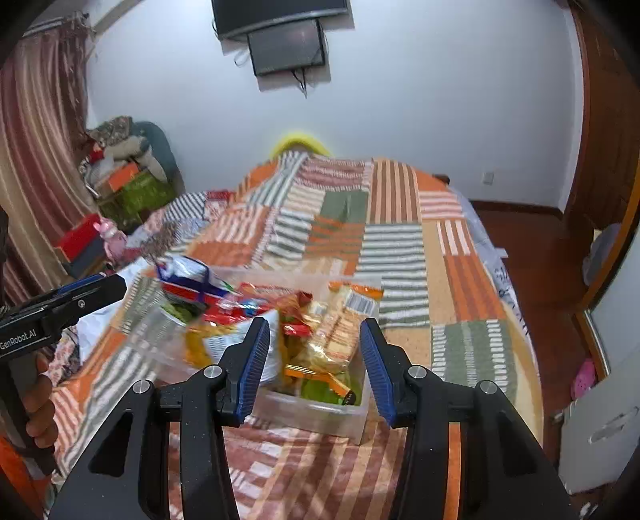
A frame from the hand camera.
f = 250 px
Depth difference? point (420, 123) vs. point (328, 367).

~987 millimetres

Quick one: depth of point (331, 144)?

~1336 millimetres

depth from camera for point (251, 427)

~197 millimetres

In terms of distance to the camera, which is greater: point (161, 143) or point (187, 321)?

point (161, 143)

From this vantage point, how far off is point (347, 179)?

~616 millimetres

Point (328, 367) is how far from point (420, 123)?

~1465 millimetres

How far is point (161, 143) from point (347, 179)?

~1431 millimetres

